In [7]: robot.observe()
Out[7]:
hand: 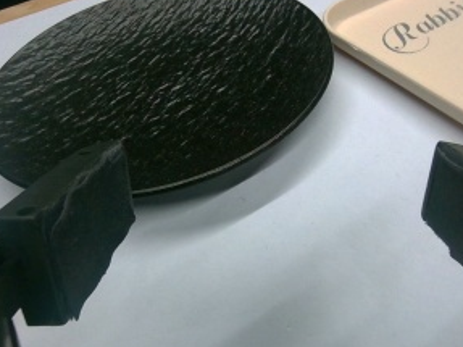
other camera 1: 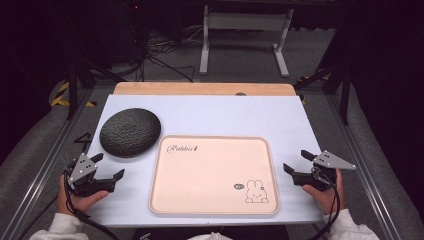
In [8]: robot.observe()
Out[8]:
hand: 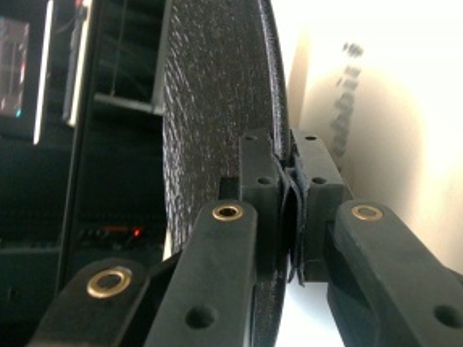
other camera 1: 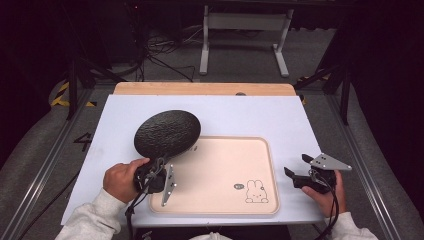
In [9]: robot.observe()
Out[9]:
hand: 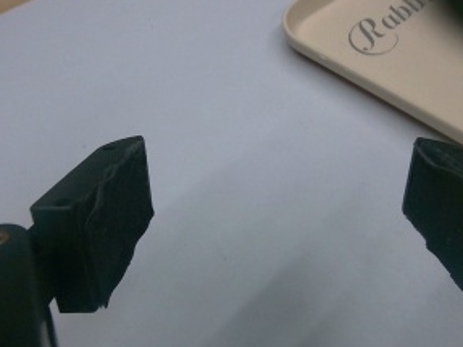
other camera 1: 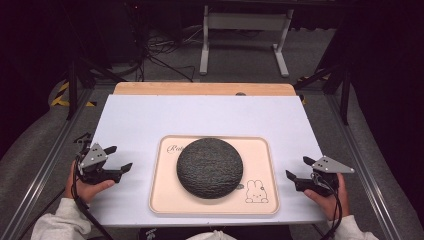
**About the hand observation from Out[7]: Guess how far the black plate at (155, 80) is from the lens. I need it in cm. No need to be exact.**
22 cm.

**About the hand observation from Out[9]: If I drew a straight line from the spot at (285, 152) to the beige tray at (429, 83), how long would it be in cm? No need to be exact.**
9 cm.

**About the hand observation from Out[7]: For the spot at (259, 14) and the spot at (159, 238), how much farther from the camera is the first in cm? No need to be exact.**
9 cm.

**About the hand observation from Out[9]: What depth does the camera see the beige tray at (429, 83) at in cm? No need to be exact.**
18 cm.

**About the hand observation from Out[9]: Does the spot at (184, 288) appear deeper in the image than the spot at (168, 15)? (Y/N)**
N.

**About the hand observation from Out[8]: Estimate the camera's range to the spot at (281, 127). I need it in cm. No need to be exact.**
11 cm.

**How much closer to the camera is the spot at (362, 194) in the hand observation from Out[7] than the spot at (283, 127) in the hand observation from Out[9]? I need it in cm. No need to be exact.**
3 cm.

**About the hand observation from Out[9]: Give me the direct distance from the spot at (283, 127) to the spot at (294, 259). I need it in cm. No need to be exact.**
7 cm.

